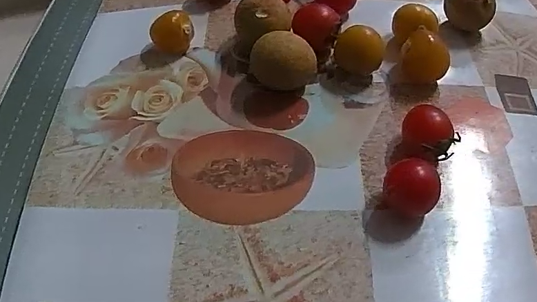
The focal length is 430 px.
Question: If the robot picked up the orange fruit located at (172,32), which horizontal direction would it need to carry it to reach the tan round fruit located at (284,63)?
Answer: Right

Question: in this photo, which way does the tan round fruit located at (284,63) have to slide to end up at the red tomato located at (411,185): right or left?
Answer: Right

Question: The orange fruit located at (172,32) is the goal: which vertical direction on screen gets the red tomato located at (411,185) there?
Answer: Up

Question: With the tan round fruit located at (284,63) as the fixed target, is the red tomato located at (411,185) moved down or up in the image?
Answer: Up

Question: Check this for me: is the tan round fruit located at (284,63) wider than 2 in? (Y/N)
Answer: N

